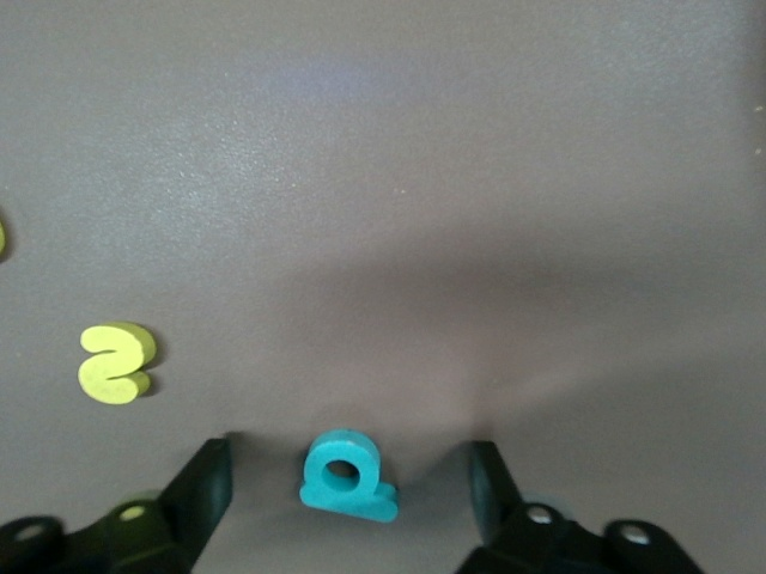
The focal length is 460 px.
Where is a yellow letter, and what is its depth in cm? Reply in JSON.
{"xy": [110, 379], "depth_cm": 14.1}
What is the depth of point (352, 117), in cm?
13.7
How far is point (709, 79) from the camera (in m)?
0.13
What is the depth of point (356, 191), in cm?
14.0
